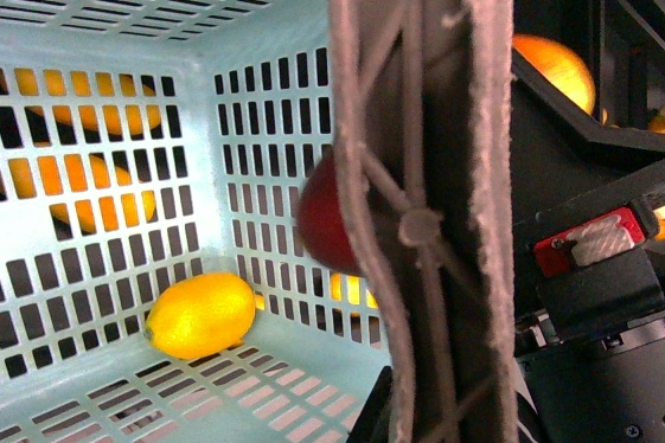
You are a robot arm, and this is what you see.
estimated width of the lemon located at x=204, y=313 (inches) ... 2.1
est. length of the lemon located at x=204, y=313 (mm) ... 76
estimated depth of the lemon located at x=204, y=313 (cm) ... 32.4
